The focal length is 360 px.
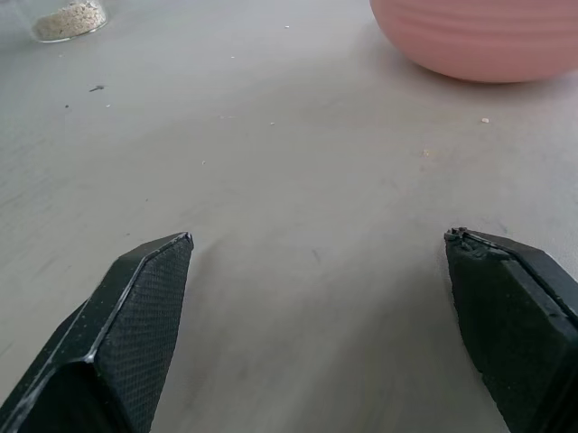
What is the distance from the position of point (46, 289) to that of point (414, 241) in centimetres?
11.8

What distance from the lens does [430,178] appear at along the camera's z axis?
0.421 feet

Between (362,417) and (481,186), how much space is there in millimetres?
87

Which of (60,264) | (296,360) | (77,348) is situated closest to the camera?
(77,348)

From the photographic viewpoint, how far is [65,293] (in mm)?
112

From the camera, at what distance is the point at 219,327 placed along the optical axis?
98 millimetres

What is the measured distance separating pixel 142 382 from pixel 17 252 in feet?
0.310

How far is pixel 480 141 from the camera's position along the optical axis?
0.458 feet

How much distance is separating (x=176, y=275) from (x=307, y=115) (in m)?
0.103

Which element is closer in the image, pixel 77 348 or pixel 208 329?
pixel 77 348

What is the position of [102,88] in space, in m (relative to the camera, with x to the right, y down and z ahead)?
(-0.110, -0.076, 0.211)

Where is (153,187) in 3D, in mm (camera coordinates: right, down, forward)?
(-53, -11, 143)

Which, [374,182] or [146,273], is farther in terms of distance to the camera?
[374,182]

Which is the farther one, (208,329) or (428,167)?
(428,167)

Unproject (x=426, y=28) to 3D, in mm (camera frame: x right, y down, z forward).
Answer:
(58, -77, 145)

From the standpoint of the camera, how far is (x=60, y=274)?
4.63 inches

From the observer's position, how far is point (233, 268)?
112 mm

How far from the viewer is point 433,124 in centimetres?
15.0

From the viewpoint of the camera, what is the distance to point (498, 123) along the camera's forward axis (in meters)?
0.146

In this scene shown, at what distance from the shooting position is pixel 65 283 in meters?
0.115

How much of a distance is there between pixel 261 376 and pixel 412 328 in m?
0.041

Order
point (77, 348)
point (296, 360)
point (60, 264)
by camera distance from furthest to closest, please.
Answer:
point (60, 264) → point (296, 360) → point (77, 348)
